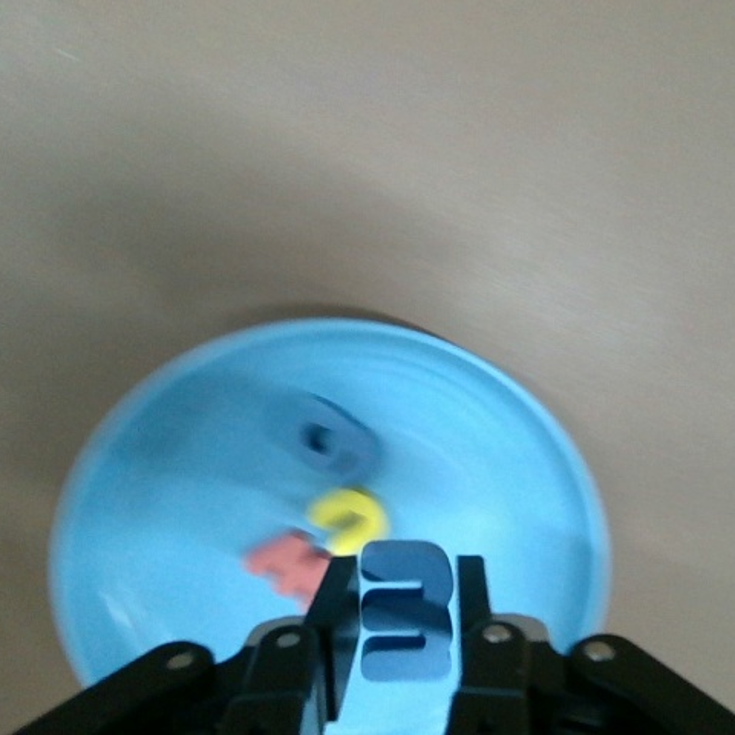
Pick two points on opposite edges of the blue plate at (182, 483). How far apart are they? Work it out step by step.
Physical span ≈ 18.5 cm
Edges: (59, 512), (589, 473)
Span in the image = √((589 − 59)² + (512 − 473)²) = 531 px
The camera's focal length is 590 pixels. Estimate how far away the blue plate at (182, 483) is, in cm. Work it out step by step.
Distance from the camera = focal length × physical span ÷ span in the image = 590 × 18.5 ÷ 531 = 20.6 cm
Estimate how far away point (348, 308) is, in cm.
22.2
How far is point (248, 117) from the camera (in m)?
0.21
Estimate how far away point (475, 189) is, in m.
0.22
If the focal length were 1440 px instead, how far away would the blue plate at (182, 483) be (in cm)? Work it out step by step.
Distance from the camera = focal length × physical span ÷ span in the image = 1440 × 18.5 ÷ 531 = 50.2 cm
